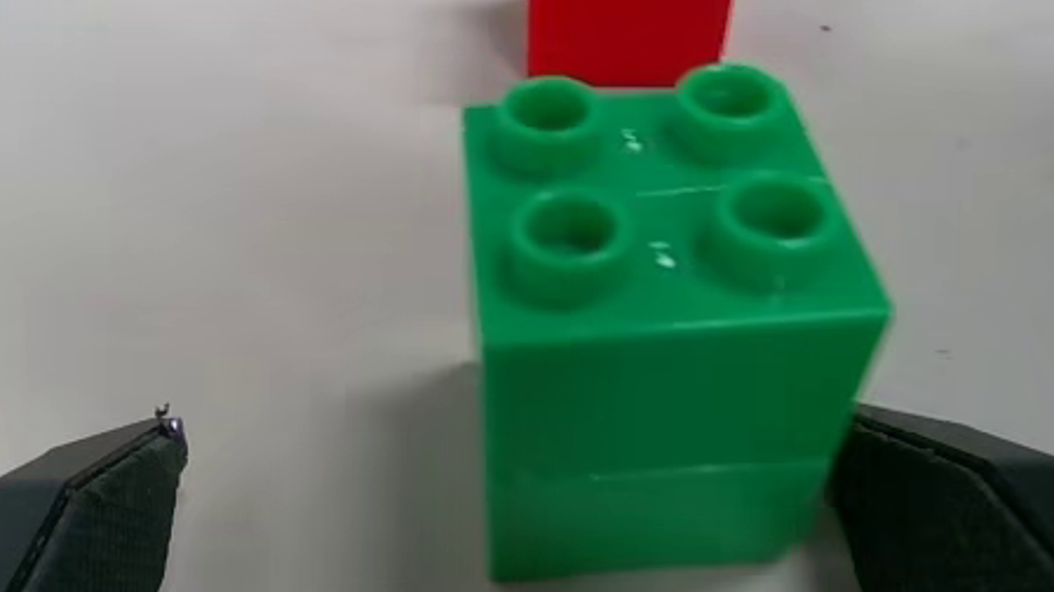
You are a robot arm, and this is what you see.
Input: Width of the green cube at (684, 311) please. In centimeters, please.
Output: Best guess: 3.2 cm.
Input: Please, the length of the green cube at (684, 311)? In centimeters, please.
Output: Somewhere around 4.8 cm.
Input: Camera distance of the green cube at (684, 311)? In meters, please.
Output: The green cube at (684, 311) sits about 0.074 m away.
